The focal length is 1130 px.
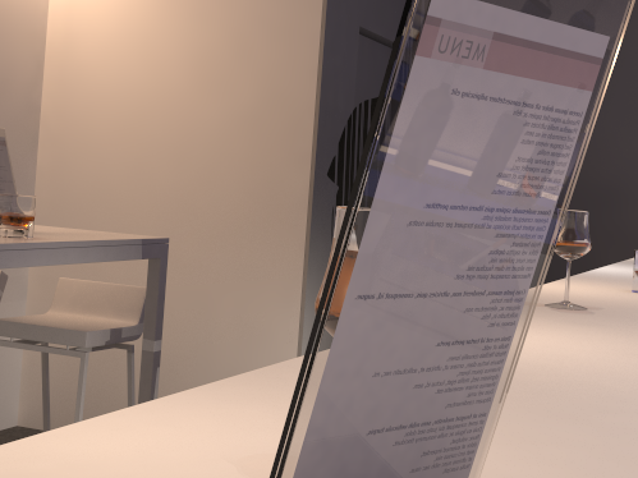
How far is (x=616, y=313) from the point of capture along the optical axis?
2231 millimetres

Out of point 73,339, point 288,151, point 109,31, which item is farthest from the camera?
point 109,31

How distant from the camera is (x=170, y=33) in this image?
212 inches

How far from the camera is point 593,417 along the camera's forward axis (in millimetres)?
1133

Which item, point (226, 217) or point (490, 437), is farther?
point (226, 217)

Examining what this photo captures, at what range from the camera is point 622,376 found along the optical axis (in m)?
1.42

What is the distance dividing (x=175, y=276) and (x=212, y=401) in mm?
4360

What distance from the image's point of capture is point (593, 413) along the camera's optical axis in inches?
45.4

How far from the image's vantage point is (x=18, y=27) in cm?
543

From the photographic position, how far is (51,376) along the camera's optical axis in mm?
5657

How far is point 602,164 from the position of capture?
6.60 m

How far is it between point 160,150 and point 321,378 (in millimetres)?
4953

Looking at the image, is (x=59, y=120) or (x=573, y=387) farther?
(x=59, y=120)

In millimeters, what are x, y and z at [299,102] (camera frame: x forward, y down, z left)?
(5142, -621, 88)

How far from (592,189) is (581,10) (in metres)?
6.23

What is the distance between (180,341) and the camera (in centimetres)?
538

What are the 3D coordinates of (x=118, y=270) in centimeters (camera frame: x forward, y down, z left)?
(551, 15, 97)

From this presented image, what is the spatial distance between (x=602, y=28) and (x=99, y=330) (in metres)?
3.55

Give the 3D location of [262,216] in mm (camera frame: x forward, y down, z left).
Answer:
(5220, -104, 259)

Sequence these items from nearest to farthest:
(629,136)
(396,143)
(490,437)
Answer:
(396,143) < (490,437) < (629,136)

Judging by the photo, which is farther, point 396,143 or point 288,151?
point 288,151

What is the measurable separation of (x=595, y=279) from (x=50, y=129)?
3291 millimetres

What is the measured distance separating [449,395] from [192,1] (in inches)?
193
